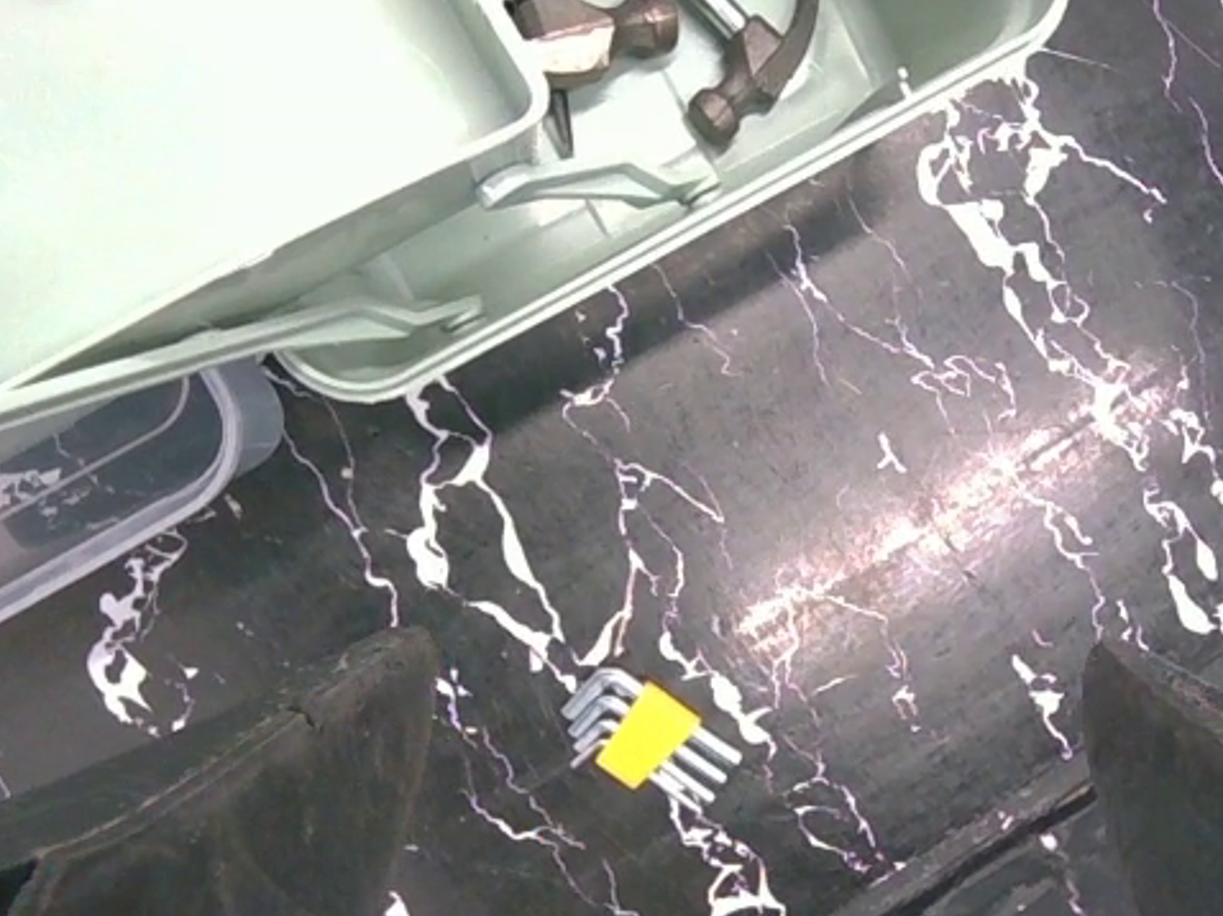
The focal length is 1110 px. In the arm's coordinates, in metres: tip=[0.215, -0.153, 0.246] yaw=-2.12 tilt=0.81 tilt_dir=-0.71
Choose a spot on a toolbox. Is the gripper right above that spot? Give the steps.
Toolbox: at (131, 175)
Going straight down, the gripper lands at: (650, 523)
Error right in the image ≈ -0.114 m
Error up in the image ≈ 0.084 m
Image right, in the arm's axes = (cos(yaw), sin(yaw)) = (cos(-2.12), sin(-2.12)) = (-0.522, -0.853)
Image up, in the arm's axes = (-sin(yaw), cos(yaw)) = (0.853, -0.522)
Move = error right × image right + error up × image up = -0.114 × (-0.522, -0.853) + 0.084 × (0.853, -0.522) = (0.131, 0.053) m
New position = tip + move = (0.215, -0.153) + (0.131, 0.053) = (0.346, -0.100) m
Distance to move = √(0.131² + 0.053²) = 0.141 m
Lined up (within 0.02 m)? 0.141 ≥ 0.02, so no
